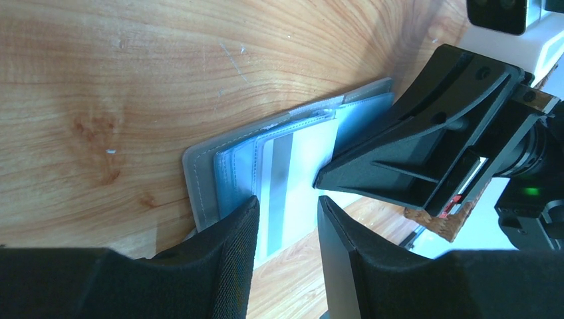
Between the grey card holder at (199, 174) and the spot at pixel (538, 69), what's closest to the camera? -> The grey card holder at (199, 174) sits closer.
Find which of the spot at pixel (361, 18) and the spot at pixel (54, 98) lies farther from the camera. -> The more distant is the spot at pixel (361, 18).
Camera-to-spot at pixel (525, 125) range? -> Looks like 16.2 cm.
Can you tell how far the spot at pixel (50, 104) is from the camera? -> About 7.5 cm.
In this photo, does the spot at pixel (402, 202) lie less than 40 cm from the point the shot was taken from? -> Yep
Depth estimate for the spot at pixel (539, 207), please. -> 22.3 cm.
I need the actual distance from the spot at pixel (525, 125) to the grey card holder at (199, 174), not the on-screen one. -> Close to 18.0 cm.
